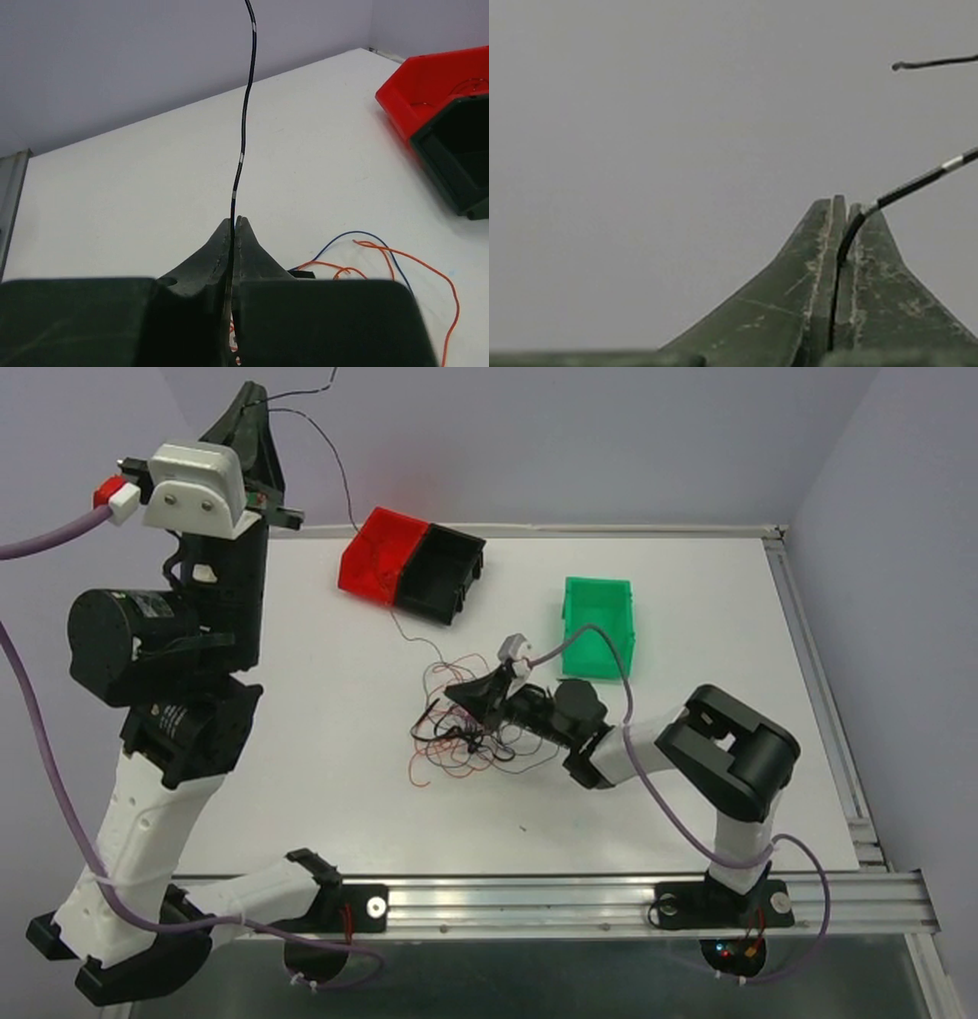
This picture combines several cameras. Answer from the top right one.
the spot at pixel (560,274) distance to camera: 0.53 m
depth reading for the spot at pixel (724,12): 0.44 m
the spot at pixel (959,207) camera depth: 0.46 m
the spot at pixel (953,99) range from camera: 0.43 m
